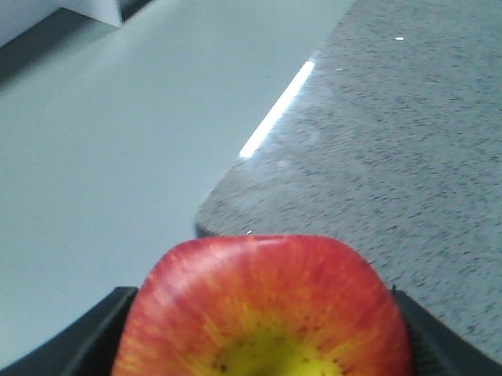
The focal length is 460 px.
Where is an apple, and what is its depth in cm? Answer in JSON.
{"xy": [261, 306], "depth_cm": 9.2}
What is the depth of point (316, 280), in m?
0.10
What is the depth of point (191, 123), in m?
1.62
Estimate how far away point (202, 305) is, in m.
0.09
